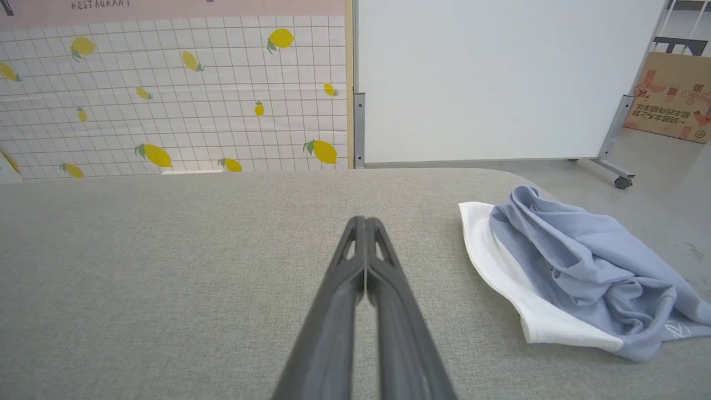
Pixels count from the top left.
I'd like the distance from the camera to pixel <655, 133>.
around 177.3 centimetres
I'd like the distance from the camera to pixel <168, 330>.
around 21.1 centimetres
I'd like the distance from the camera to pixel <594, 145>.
around 120.5 centimetres
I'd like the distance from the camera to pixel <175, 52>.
around 79.0 centimetres
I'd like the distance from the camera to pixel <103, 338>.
around 20.5 centimetres
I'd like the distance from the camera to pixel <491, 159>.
around 122.3 centimetres
